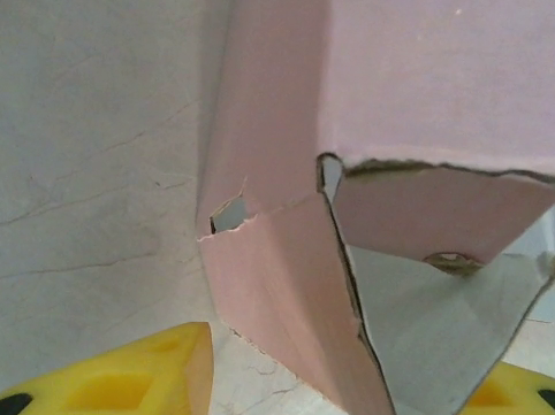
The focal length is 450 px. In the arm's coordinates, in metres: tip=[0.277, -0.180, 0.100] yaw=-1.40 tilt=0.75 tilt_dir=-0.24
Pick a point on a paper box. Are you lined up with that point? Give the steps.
Paper box: pixel (394, 125)
Going straight down, the gripper lands at: (204, 317)
Gap right in the picture ≈ -0.007 m (measured parallel to the ground, though from here the point appears right of the landing spot)
Gap up in the picture ≈ 0.031 m
Picture right, in the arm's axes = (cos(yaw), sin(yaw)) = (cos(-1.40), sin(-1.40)) = (0.170, -0.985)
Picture up, in the arm's axes = (-sin(yaw), cos(yaw)) = (0.985, 0.170)
Move = gap right * picture right + gap up * picture up = -0.007 * (0.170, -0.985) + 0.031 * (0.985, 0.170) = (0.029, 0.012) m
Target = tip + move = (0.277, -0.180) + (0.029, 0.012) = (0.306, -0.168) m
Distance to move = sqrt(0.029^2 + 0.012^2) = 0.031 m
Lined up (within 0.02 m)? 0.031 >= 0.02, so no
